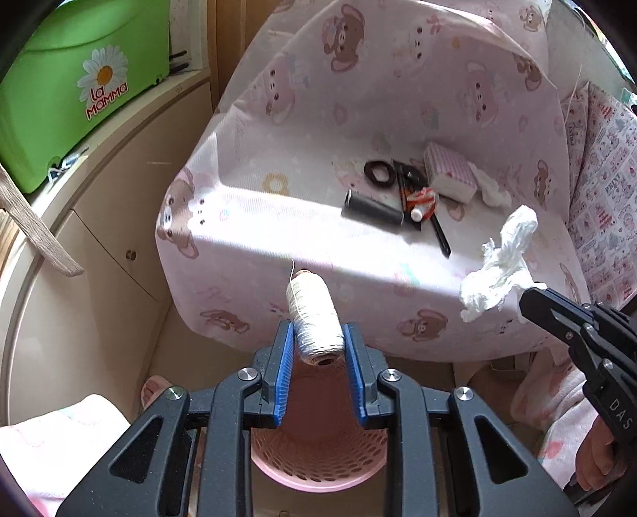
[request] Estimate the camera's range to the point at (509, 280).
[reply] 4.4 inches
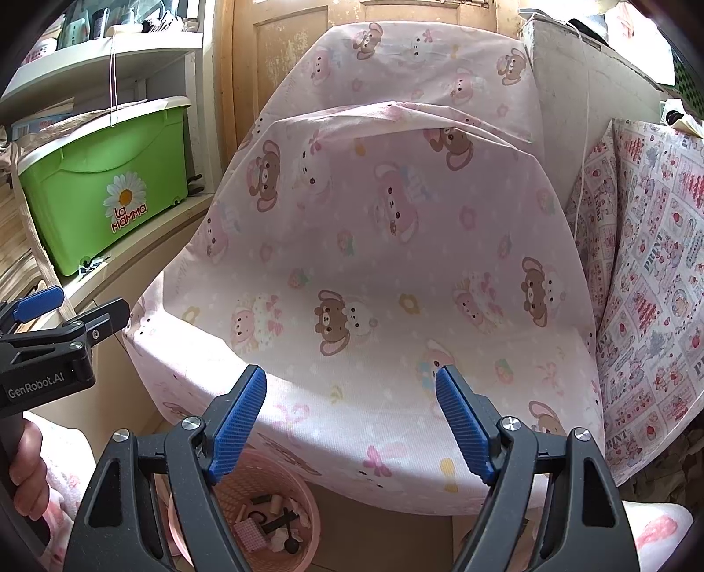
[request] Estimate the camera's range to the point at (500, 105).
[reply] 11.4 inches
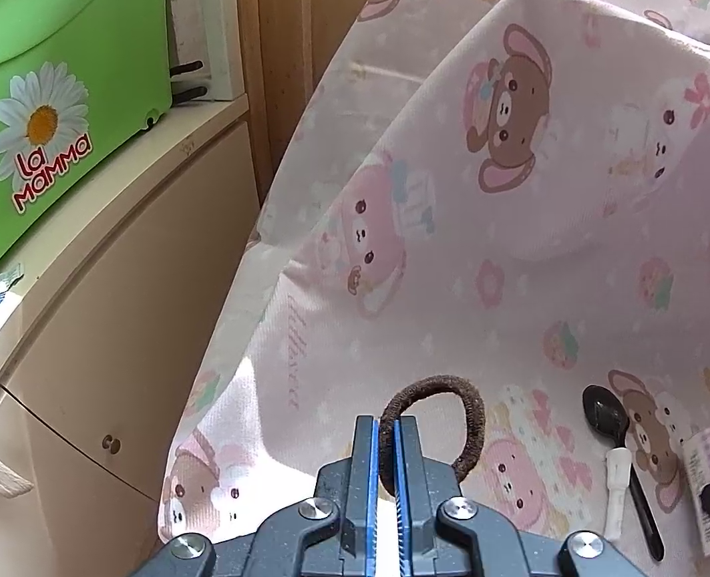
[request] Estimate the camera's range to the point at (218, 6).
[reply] 14.7 inches
